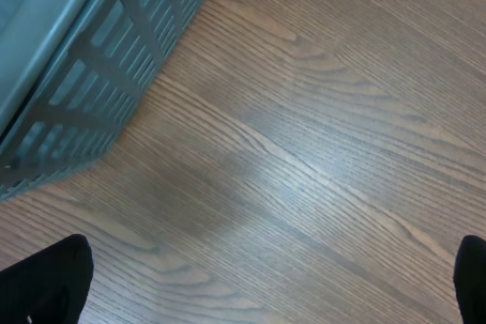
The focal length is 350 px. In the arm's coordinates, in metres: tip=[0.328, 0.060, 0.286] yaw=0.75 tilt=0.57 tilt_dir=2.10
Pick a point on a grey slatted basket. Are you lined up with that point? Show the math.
Grey slatted basket: at (32, 106)
Going straight down, the gripper lands at: (228, 189)
Error right in the image: about -0.093 m
Error up in the image: about 0.048 m
Image right, in the arm's axes = (cos(yaw), sin(yaw)) = (cos(0.75), sin(0.75)) = (0.732, 0.682)
Image up, in the arm's axes = (-sin(yaw), cos(yaw)) = (-0.682, 0.732)
Move = error right * image right + error up * image up = -0.093 * (0.732, 0.682) + 0.048 * (-0.682, 0.732) = (-0.101, -0.028) m
Goal = tip + move = (0.328, 0.060) + (-0.101, -0.028) = (0.227, 0.032) m
Length of the move = sqrt((-0.101)^2 + (-0.028)^2) = 0.105 m
Lined up (within 0.02 m)? 0.105 >= 0.02, so no
